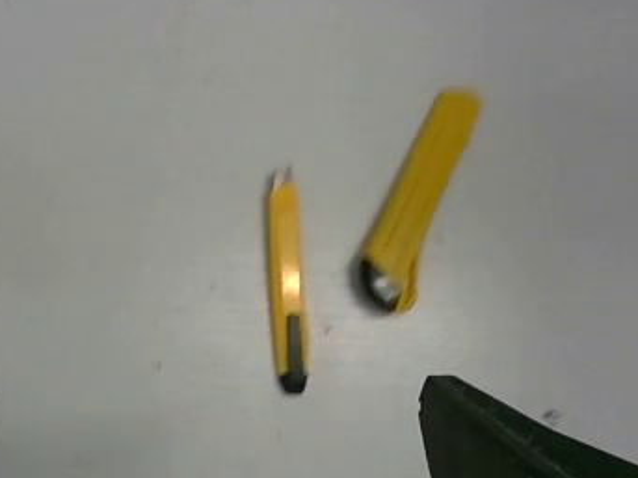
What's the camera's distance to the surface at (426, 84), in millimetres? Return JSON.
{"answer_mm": 396}

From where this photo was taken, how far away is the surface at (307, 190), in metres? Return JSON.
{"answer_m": 0.365}

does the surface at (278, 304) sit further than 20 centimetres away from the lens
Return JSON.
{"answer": true}

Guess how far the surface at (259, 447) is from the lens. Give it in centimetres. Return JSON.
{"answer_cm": 33.4}

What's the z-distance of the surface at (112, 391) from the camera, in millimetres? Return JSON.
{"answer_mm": 319}

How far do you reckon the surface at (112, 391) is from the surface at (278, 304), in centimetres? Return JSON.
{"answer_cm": 8.7}

